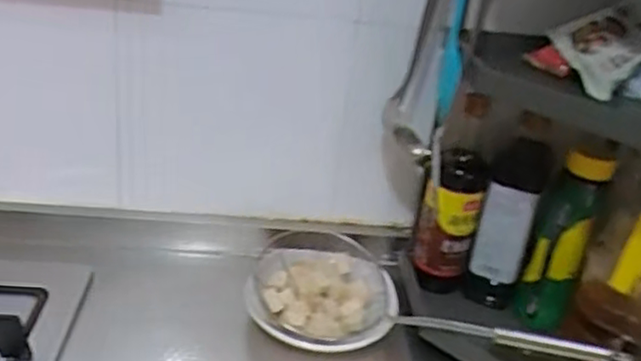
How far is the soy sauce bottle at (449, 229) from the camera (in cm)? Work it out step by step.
Opposite edges: (463, 148), (432, 291)
Actual size ≈ 19.2 cm
Size in the image = √((463 - 432)² + (291 - 148)²) = 146 px
Focal length ≈ 670 px
Depth = focal length · actual size / size in the image = 670 · 19.2 / 146 = 88.1 cm
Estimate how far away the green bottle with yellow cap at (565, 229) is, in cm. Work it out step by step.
Opposite edges: (589, 153), (530, 327)
Actual size ≈ 22.9 cm
Size in the image = √((589 - 530)² + (327 - 153)²) = 184 px
Depth = focal length · actual size / size in the image = 670 · 22.9 / 184 = 83.4 cm
